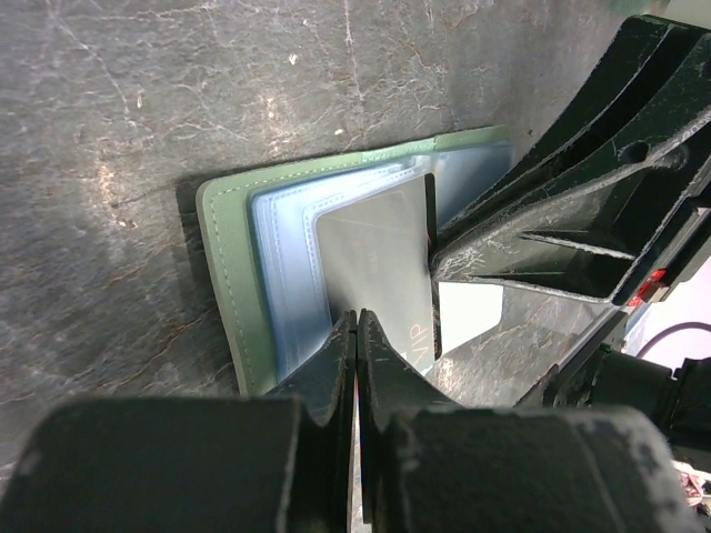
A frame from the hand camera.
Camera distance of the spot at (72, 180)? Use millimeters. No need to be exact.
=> 90
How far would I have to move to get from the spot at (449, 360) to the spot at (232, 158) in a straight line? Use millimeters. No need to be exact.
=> 157
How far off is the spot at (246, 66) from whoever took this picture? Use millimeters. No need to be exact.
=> 112
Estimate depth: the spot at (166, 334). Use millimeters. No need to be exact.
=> 113
